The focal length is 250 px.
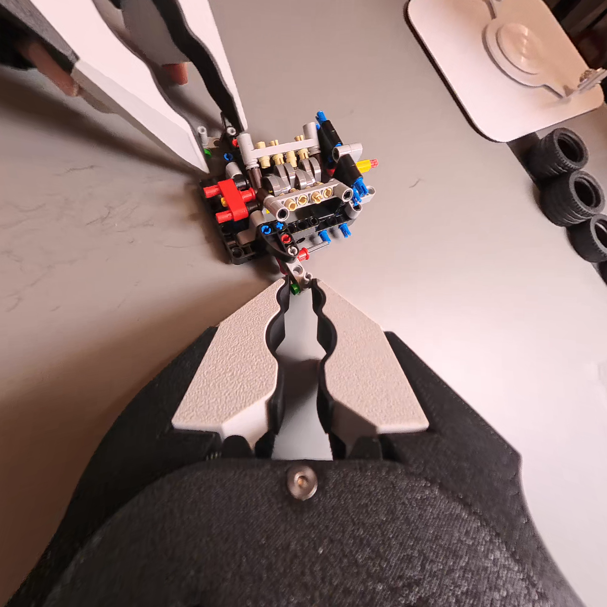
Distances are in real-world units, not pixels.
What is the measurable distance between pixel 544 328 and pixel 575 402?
5.8cm

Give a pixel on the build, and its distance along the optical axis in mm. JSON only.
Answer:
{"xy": [285, 193], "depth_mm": 140}

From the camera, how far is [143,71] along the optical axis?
112mm

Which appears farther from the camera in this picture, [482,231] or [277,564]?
[482,231]

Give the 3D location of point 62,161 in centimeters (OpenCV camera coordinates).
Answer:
(-13.5, -8.0, 14.3)

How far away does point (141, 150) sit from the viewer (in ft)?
0.51

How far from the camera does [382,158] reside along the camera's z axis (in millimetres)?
200

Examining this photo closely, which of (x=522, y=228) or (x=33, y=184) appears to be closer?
(x=33, y=184)

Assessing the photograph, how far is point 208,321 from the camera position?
5.65 inches

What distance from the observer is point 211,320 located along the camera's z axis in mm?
144

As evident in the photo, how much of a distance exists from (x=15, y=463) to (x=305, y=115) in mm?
259

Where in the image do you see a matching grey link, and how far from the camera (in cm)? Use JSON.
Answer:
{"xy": [300, 277], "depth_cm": 13.8}

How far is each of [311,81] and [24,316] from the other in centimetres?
24.1

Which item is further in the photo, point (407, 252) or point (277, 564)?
point (407, 252)

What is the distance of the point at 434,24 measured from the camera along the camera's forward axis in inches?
9.68

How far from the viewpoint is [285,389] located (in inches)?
5.73

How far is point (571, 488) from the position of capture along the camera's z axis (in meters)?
0.18

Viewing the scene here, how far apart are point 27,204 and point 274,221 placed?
13.0 centimetres

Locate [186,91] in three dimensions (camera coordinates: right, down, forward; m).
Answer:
(-0.079, -0.142, 0.171)
